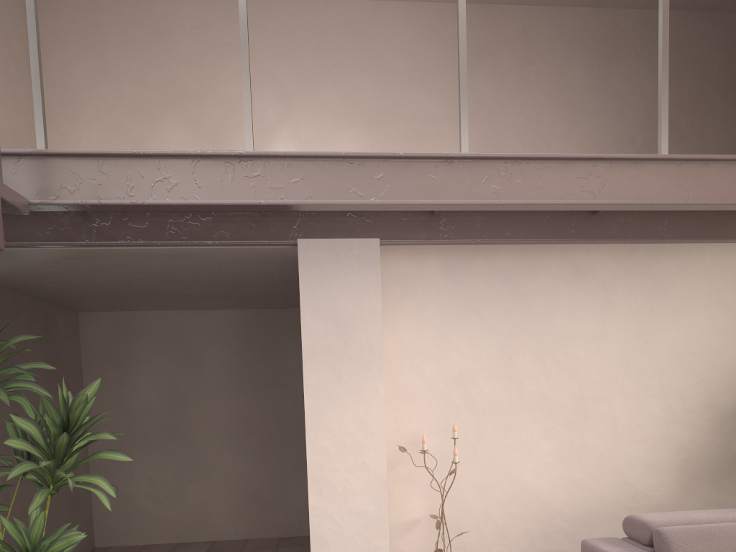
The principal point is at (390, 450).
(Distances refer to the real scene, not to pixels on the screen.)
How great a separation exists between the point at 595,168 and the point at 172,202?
174cm

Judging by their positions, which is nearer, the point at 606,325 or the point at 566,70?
the point at 606,325

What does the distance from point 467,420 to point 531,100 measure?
126 inches

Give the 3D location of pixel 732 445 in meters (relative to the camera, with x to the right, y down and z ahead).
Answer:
(1.93, -0.02, 3.67)

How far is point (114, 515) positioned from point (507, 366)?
3.87 m

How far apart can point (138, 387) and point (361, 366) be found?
3.13 meters

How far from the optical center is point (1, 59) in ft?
14.1

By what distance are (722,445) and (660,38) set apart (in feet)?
6.81

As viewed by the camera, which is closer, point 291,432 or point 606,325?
point 606,325

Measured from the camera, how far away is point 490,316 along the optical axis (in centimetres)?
346

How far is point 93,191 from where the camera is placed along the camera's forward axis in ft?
8.31

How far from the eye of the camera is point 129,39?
4.82 m

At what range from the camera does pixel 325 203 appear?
8.54 feet

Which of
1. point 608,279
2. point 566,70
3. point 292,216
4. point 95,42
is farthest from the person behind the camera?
point 566,70

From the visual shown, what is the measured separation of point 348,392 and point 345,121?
290 cm

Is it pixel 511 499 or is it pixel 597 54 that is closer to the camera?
pixel 511 499

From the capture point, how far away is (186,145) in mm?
4927

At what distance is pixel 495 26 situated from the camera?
16.7ft

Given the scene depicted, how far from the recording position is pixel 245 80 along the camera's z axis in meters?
2.56

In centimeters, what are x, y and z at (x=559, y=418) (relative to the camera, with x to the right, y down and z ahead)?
(92, -17, 355)

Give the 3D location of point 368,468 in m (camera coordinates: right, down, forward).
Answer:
(-0.11, 0.09, 3.27)

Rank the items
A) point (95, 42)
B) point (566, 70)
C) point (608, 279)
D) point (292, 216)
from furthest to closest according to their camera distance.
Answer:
point (566, 70)
point (95, 42)
point (608, 279)
point (292, 216)

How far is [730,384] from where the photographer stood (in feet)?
11.9
